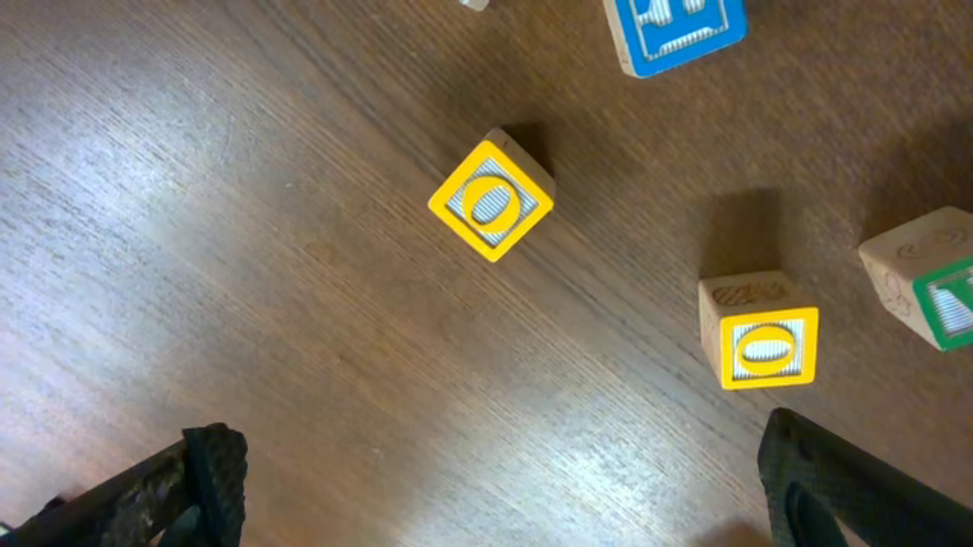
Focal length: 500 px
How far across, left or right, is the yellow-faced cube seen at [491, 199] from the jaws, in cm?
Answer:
right by 0.2 cm
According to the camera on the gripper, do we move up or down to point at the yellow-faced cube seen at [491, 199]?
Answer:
up
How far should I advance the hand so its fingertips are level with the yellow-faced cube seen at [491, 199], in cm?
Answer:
approx. 8.3 cm
